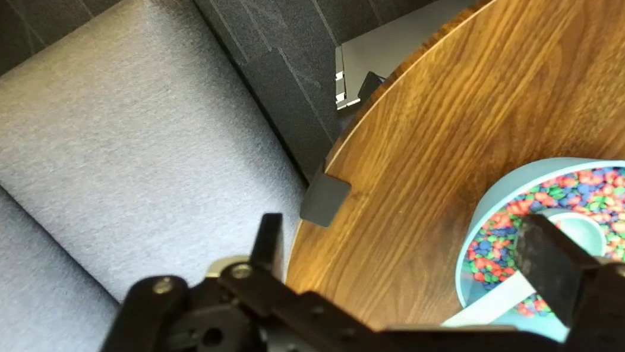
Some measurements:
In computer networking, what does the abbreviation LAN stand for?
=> Local area network
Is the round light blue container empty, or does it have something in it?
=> It has something in it
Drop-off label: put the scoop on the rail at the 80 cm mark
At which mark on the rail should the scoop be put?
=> The scoop should be put at the 80 cm mark.
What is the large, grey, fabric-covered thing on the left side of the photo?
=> It is a padded grey seat.
Is distance camera to the grey chair at (141, 127) smaller than 0.4 m? Return a boolean.
=> False
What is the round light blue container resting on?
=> A wooden table
Of the spot at pixel (14, 236) and the spot at pixel (322, 313), which one is farther from the camera?
=> The spot at pixel (14, 236)
